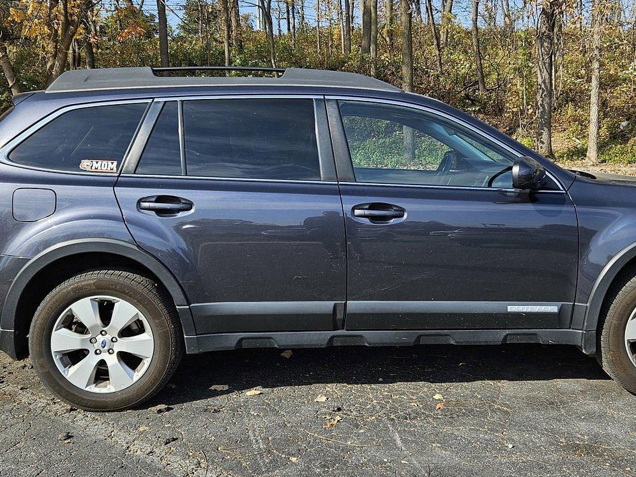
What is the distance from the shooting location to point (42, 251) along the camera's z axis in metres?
3.42

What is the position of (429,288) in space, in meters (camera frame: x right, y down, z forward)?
(0.63, 0.28, 3.48)

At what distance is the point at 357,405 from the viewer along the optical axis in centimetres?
355

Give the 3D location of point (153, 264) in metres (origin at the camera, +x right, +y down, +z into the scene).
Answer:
(-0.89, 0.14, 3.44)

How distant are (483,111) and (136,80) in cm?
1830

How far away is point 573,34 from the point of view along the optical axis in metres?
17.7

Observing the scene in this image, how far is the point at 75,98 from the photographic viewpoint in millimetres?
3624

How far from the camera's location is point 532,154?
3.60 m

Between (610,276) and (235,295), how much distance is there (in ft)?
6.91

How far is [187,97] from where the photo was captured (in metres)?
3.61

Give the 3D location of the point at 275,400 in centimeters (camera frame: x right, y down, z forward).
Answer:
(-24, 93, 365)

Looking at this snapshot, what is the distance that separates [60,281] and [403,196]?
198cm

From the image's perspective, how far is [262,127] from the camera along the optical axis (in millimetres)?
3589

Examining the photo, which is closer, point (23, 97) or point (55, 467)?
point (55, 467)

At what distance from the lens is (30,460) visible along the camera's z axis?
3.10 m

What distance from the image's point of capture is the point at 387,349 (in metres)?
4.43

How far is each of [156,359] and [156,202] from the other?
864 mm

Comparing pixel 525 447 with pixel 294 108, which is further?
pixel 294 108

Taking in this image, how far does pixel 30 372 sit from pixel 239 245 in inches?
69.1

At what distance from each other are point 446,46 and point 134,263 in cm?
2266

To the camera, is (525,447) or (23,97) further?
(23,97)
